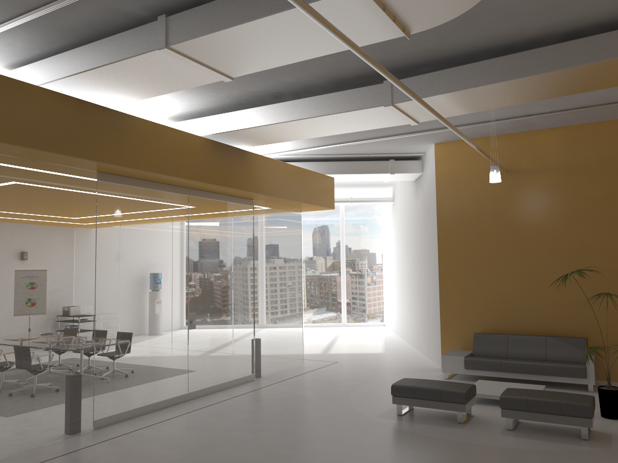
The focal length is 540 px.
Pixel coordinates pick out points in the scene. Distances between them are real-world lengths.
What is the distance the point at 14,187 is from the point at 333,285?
1359cm

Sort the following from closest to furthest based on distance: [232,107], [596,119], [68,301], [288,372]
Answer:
[68,301]
[232,107]
[596,119]
[288,372]

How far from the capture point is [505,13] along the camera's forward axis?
537cm

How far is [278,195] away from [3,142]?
502cm

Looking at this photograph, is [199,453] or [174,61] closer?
[174,61]

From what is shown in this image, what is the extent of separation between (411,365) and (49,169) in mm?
7749

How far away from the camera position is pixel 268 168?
9517mm

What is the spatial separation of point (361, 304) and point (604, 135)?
1076 cm

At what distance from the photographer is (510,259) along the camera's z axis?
10.0 m

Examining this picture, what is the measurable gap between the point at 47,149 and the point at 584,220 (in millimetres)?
8533

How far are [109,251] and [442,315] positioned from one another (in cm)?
650

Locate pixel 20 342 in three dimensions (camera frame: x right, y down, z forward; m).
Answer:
(-3.21, 1.23, 5.96)

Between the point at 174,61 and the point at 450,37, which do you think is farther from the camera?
the point at 450,37

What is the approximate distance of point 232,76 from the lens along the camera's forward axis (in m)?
5.89

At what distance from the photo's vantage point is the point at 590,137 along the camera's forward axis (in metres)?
9.46

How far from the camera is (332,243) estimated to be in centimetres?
1882

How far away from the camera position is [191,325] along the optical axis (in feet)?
27.3

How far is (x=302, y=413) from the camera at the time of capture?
733 centimetres

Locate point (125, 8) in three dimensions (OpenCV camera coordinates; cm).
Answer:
(-176, -215, 515)

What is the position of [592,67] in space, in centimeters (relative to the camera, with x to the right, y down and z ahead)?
(301, -174, 569)

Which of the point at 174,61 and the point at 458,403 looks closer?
the point at 174,61

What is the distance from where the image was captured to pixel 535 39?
5.98m

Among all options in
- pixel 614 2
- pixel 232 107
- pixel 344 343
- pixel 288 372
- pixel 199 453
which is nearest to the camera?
pixel 614 2
